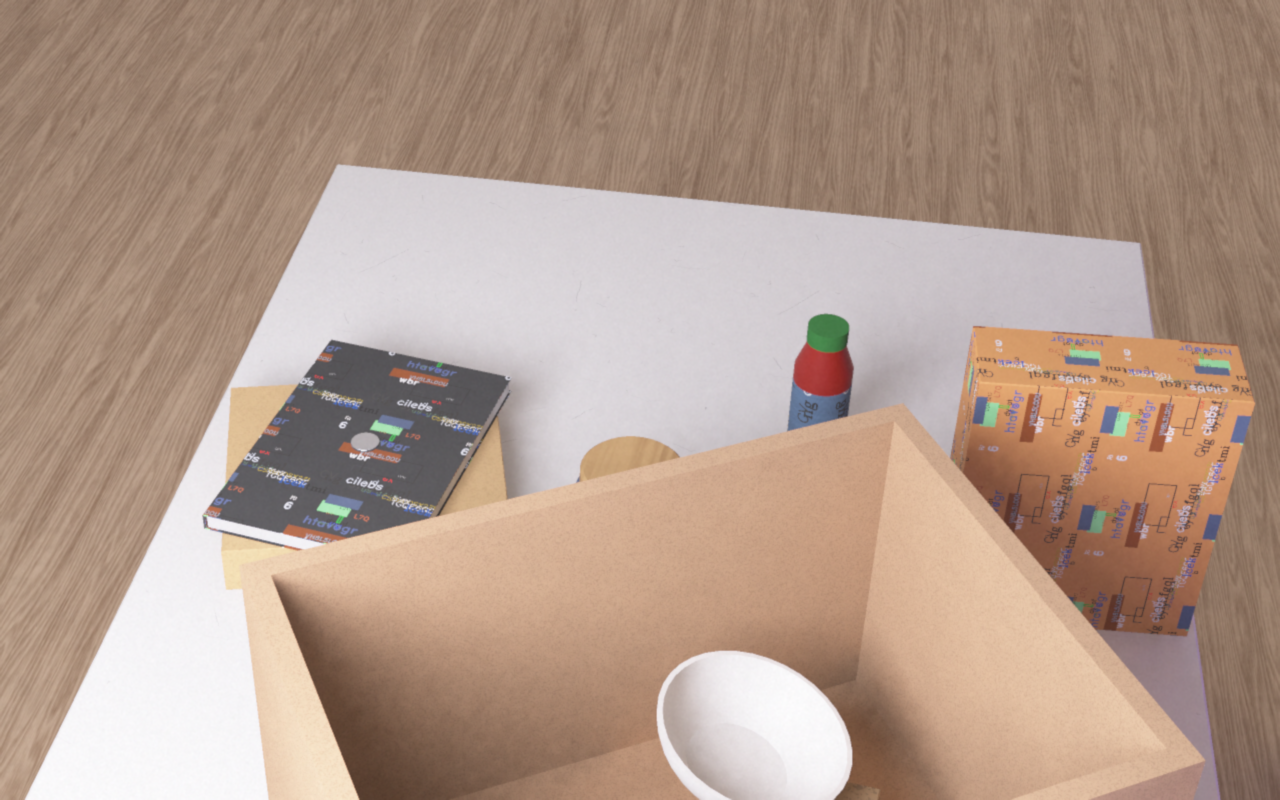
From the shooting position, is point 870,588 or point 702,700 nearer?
point 702,700

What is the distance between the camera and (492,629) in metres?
1.105

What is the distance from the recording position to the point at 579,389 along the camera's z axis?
1511mm

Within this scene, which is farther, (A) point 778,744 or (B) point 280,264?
(B) point 280,264

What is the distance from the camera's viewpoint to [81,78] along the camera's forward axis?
3154 mm

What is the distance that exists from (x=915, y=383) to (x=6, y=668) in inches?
44.15

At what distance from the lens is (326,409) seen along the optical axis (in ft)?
4.596

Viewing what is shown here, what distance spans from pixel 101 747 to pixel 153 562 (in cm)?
17.0

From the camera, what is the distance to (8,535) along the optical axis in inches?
89.78

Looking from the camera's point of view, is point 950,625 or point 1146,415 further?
point 1146,415

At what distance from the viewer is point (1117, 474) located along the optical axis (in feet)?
4.050

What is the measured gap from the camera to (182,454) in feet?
7.904

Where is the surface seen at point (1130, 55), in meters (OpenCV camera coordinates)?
(0.850, -0.597, 3.349)

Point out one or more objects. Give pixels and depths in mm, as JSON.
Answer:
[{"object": "coin", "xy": [365, 442], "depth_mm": 1369}, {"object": "book", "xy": [345, 484], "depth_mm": 1336}]

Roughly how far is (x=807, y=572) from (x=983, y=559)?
145 millimetres

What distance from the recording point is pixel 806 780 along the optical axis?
3.638 feet

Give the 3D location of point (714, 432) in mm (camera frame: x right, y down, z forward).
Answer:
(57, 25, 1475)

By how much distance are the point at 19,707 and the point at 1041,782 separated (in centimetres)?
134.2
